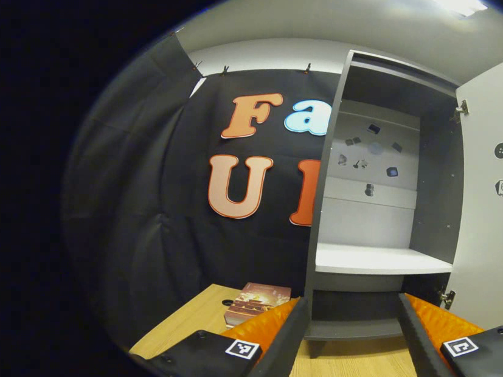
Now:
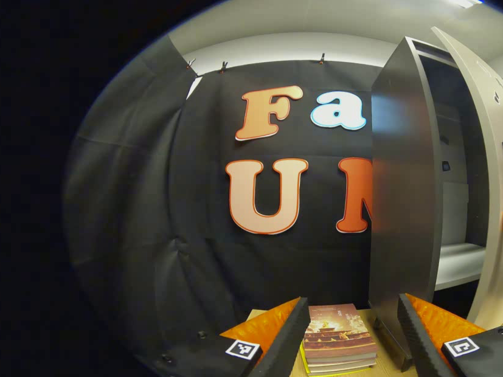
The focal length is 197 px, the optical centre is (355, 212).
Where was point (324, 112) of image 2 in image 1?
[296, 119]
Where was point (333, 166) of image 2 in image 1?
[294, 166]
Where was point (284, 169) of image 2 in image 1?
[253, 165]
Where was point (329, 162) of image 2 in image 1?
[291, 162]
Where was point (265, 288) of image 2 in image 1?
[226, 265]
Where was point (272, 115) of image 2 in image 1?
[253, 118]
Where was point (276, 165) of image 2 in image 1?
[248, 161]
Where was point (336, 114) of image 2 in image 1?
[306, 120]
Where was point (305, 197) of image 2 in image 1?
[266, 190]
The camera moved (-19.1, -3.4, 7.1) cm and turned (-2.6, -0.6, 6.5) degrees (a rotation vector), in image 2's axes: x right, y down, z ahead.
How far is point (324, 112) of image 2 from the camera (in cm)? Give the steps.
Same point in image 1: (296, 119)
Lens distortion: too large to triangulate
Depth by eye ≈ 69.5 cm
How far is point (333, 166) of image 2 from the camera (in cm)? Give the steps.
Same point in image 1: (294, 166)
Lens distortion: too large to triangulate
Depth by eye ≈ 69.8 cm
